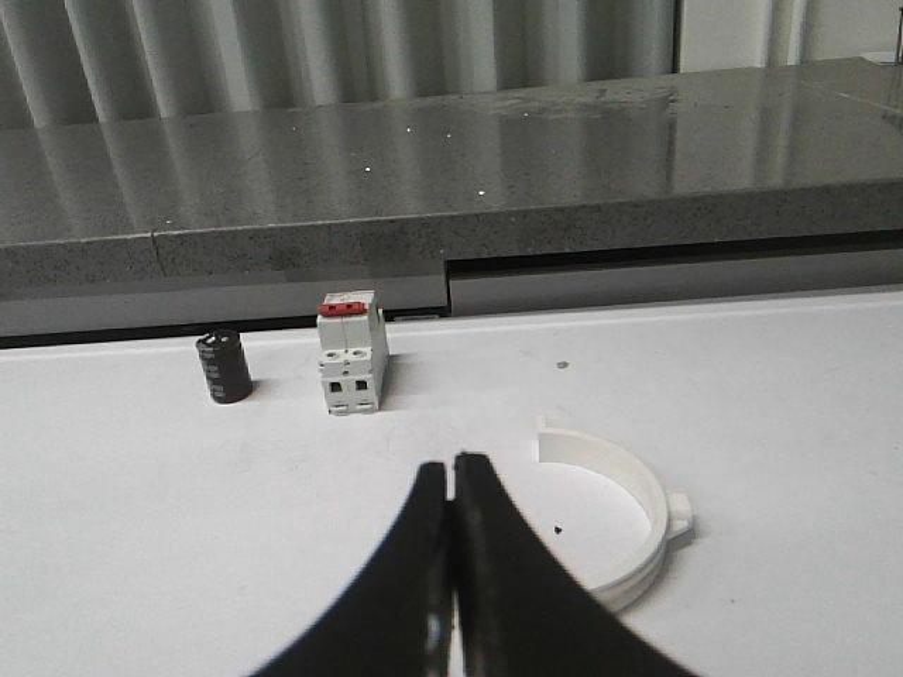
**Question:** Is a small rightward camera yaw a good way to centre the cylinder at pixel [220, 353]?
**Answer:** no

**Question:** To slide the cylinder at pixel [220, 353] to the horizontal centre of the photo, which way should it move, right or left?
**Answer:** right

